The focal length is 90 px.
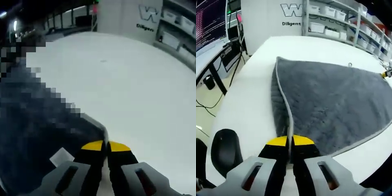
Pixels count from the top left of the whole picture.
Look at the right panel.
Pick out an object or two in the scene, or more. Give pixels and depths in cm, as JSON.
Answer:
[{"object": "white table", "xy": [254, 98], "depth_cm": 18.8}, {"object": "dark grey towel", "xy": [336, 102], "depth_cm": 17.3}]

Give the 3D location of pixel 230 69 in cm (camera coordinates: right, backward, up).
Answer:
(-154.0, -161.2, 71.0)

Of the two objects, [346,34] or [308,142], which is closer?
[308,142]

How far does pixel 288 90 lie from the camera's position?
19.3 cm

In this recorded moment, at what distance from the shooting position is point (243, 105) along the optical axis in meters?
0.17

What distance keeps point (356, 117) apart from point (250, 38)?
9.104 feet

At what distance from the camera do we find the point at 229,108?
0.16m

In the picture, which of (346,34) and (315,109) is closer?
(315,109)

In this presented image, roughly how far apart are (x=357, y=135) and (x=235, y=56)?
2.62 meters

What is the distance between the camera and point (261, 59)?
338 millimetres

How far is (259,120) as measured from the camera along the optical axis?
0.500 ft

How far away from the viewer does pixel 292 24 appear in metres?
1.81

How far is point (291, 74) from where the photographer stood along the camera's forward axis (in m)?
0.23

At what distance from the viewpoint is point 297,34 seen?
6.841 ft

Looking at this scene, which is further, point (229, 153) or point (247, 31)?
point (247, 31)

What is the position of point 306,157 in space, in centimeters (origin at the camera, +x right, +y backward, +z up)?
(1.2, -6.3, -5.3)

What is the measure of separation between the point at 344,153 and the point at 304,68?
0.787 ft

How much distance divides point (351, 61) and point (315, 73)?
0.35 metres
